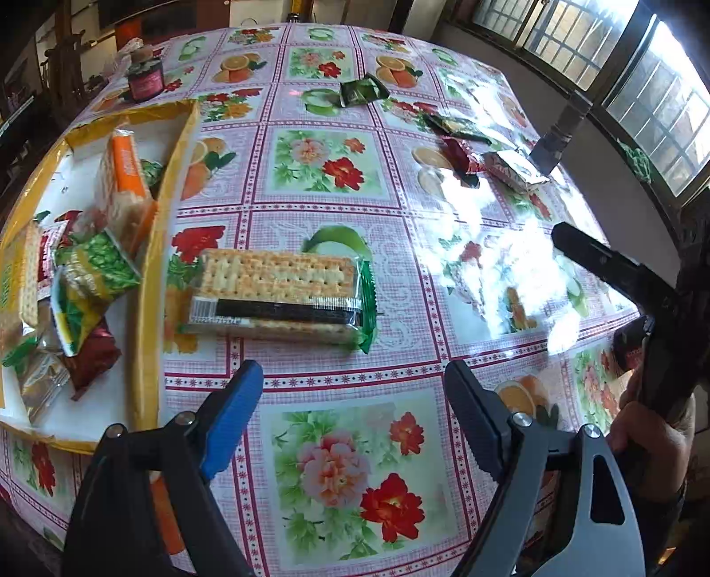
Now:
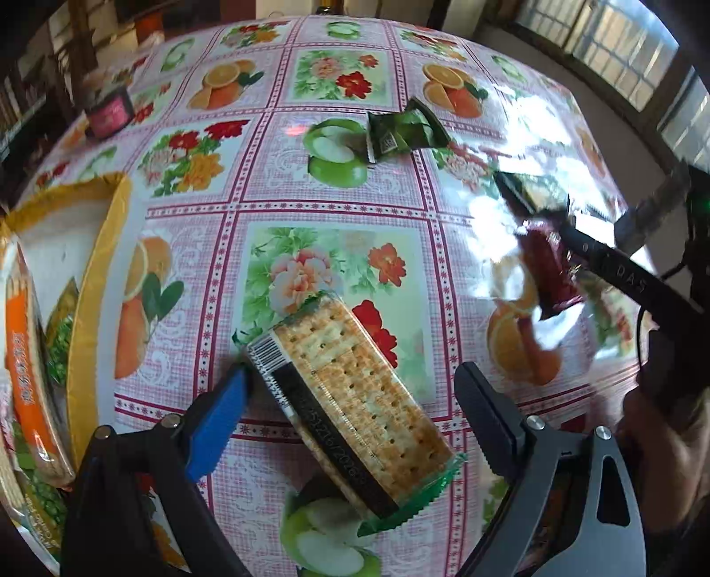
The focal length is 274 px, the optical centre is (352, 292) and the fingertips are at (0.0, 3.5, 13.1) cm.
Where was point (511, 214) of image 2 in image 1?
[434, 133]
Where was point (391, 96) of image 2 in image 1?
[354, 76]
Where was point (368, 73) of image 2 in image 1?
[339, 62]
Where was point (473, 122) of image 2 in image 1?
[410, 90]
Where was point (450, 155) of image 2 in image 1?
[392, 106]
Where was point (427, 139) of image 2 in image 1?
[376, 94]
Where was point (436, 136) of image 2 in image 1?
[382, 93]
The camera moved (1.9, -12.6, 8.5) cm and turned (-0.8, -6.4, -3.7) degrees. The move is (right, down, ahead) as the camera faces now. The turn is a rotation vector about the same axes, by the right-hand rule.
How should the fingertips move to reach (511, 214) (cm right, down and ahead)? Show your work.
In image 1: (434, 133)
Lens distortion: too large to triangulate
Estimated depth ≈ 17.5 cm
Right of the camera ≈ 12.1 cm
Down from the camera ≈ -6.0 cm
Offset = (right, down, depth) − fingertips = (12.1, -6.0, 17.5) − (0.0, 3.5, 13.1) = (12.1, -9.5, 4.4) cm
Between the fingers? no
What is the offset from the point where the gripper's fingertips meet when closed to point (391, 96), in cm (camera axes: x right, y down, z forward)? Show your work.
In image 1: (354, 76)
Lens distortion: too large to triangulate
Estimated depth ≈ 20.7 cm
Right of the camera ≈ 3.7 cm
Down from the camera ≈ -18.4 cm
Offset = (right, down, depth) − fingertips = (3.7, -18.4, 20.7) − (0.0, 3.5, 13.1) = (3.7, -21.9, 7.6) cm
Between the fingers? no
